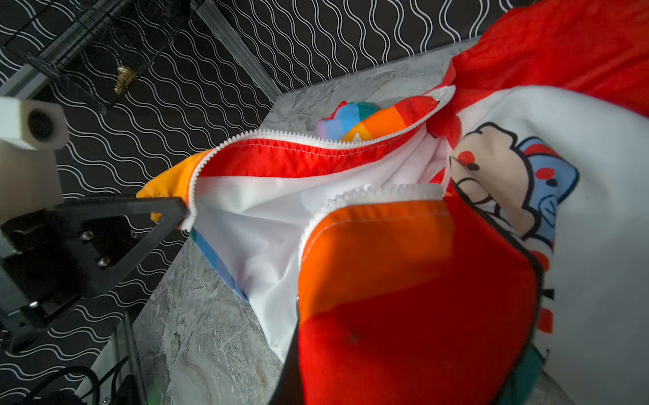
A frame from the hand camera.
**Estimate depth: the point at column 81, row 314.
(A) 52.3 centimetres (B) 24.4 centimetres (C) 112.0 centimetres (D) 239.7 centimetres**
A

**Work out how far the point at column 359, row 14 is from the camera's viewpoint.
(A) 10.8 centimetres (B) 22.1 centimetres (C) 5.3 centimetres (D) 45.4 centimetres**
D

**What's the camera depth reading for the point at column 457, row 149?
(A) 92.1 centimetres (B) 43.7 centimetres (C) 194.3 centimetres (D) 20.7 centimetres**
D

**From where this photo was taken, how far away is the point at column 248, row 162?
(A) 10.2 centimetres (B) 32.3 centimetres (C) 18.1 centimetres (D) 57.5 centimetres**
C

**Along the viewing direction, how far away is the point at column 447, row 122?
(A) 41.1 centimetres (B) 23.3 centimetres (C) 13.2 centimetres**
B

